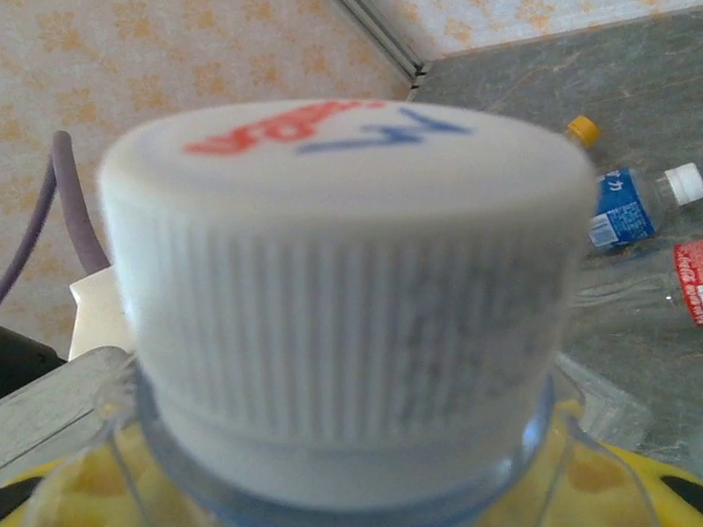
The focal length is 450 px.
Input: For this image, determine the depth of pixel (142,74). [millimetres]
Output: approx. 636 millimetres
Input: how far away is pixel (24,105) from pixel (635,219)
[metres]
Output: approx. 0.708 metres
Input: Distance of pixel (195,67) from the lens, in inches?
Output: approx. 26.4 inches
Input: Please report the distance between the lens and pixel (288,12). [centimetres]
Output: approx. 71.9 centimetres
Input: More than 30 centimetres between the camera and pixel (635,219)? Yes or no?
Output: yes
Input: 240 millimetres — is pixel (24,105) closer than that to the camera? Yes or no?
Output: no
